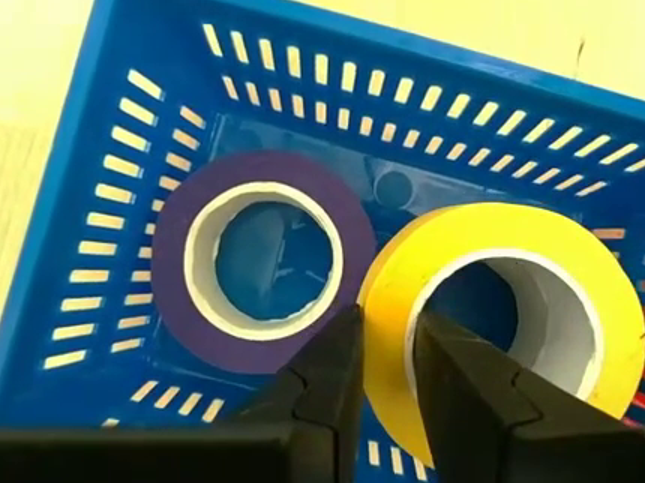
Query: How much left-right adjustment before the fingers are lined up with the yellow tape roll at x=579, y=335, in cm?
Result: Looks like 4.3 cm to the right.
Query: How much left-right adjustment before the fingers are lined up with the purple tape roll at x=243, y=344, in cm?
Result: Looks like 3.8 cm to the left.
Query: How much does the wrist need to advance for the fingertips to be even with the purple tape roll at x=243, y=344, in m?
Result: Looks like 0.018 m.
